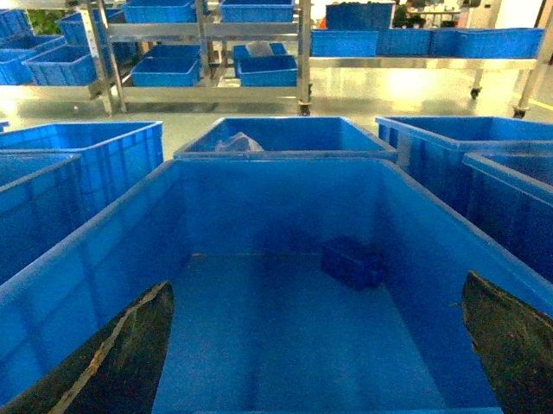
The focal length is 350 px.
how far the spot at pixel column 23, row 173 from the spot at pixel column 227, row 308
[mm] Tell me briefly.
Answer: About 413 mm.
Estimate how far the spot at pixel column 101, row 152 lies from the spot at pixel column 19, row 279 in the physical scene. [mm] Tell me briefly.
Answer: Roughly 486 mm.
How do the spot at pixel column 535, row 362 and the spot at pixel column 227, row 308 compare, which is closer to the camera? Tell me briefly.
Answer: It's the spot at pixel column 535, row 362.
